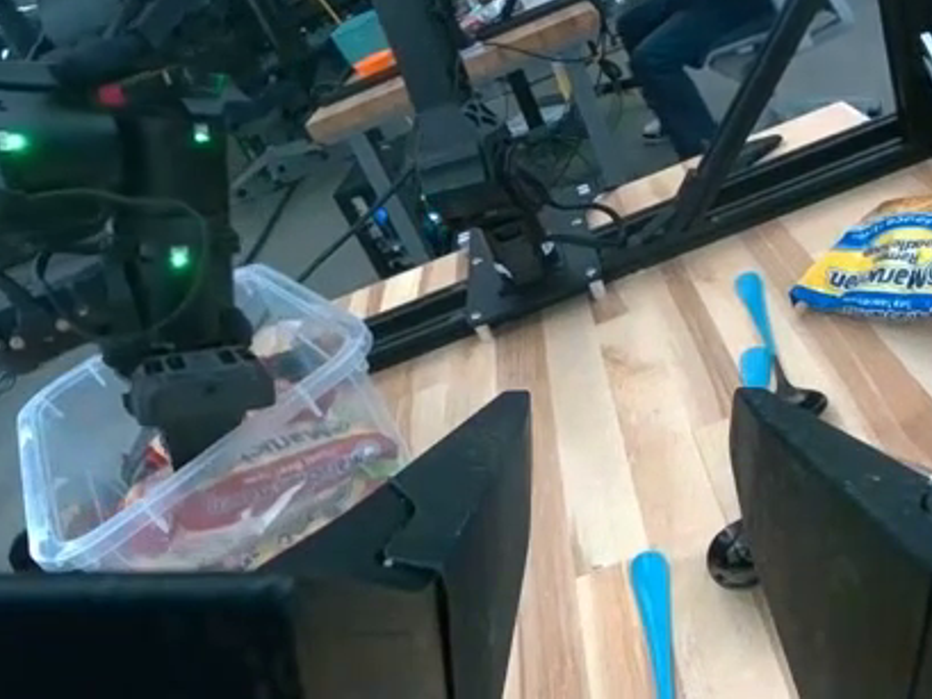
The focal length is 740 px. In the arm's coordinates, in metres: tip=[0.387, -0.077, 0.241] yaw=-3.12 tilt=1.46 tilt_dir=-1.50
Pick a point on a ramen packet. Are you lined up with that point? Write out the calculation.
Ramen packet: at (930, 258)
Spot straight below the gripper: below the picture
Error right in the picture ≈ 0.150 m
Error up in the picture ≈ 0.323 m
Picture right, in the arm's axes = (cos(yaw), sin(yaw)) = (cos(-3.12), sin(-3.12)) = (-1.000, -0.022)
Picture up, in the arm's axes = (-sin(yaw), cos(yaw)) = (0.022, -1.000)
Move = error right × picture right + error up × picture up = 0.150 × (-1.000, -0.022) + 0.323 × (0.022, -1.000) = (-0.143, -0.326) m
Target = tip + move = (0.387, -0.077) + (-0.143, -0.326) = (0.244, -0.403) m
Distance to move = √((-0.143)² + (-0.326)²) = 0.356 m
Lined up (within 0.02 m)? 0.356 ≥ 0.02, so no
